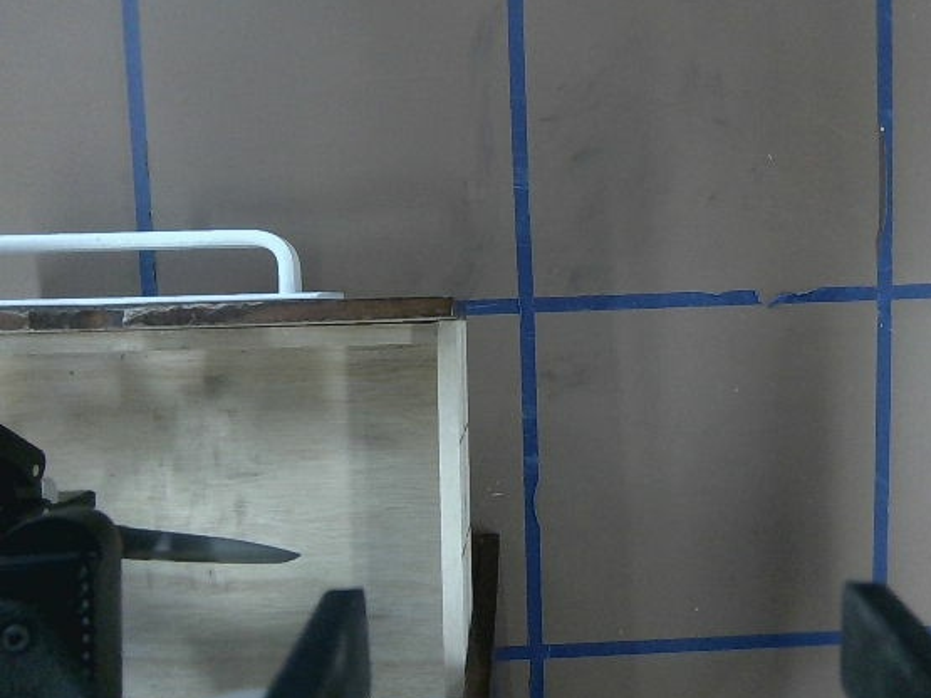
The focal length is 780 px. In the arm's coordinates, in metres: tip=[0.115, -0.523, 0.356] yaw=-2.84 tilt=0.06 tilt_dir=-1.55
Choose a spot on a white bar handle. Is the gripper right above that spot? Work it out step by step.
White bar handle: at (218, 239)
Going straight down, the gripper lands at: (551, 382)
Error right in the image ≈ -0.158 m
Error up in the image ≈ 0.088 m
Image right, in the arm's axes = (cos(yaw), sin(yaw)) = (cos(-2.84), sin(-2.84)) = (-0.955, -0.297)
Image up, in the arm's axes = (-sin(yaw), cos(yaw)) = (0.297, -0.955)
Move = error right · image right + error up · image up = -0.158 · (-0.955, -0.297) + 0.088 · (0.297, -0.955) = (0.177, -0.037) m
Goal = tip + move = (0.115, -0.523) + (0.177, -0.037) = (0.292, -0.560) m
Length of the move = √(0.177² + (-0.037)²) = 0.181 m
Lined up (within 0.02 m)? 0.181 ≥ 0.02, so no
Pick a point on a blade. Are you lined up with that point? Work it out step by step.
Blade: at (155, 546)
Going straight down, the gripper lands at: (551, 382)
Error right in the image ≈ -0.203 m
Error up in the image ≈ -0.064 m
Image right, in the arm's axes = (cos(yaw), sin(yaw)) = (cos(-2.84), sin(-2.84)) = (-0.955, -0.297)
Image up, in the arm's axes = (-sin(yaw), cos(yaw)) = (0.297, -0.955)
Move = error right · image right + error up · image up = -0.203 · (-0.955, -0.297) + (-0.064) · (0.297, -0.955) = (0.175, 0.121) m
Goal = tip + move = (0.115, -0.523) + (0.175, 0.121) = (0.290, -0.402) m
Length of the move = √(0.175² + 0.121²) = 0.213 m
Lined up (within 0.02 m)? 0.213 ≥ 0.02, so no
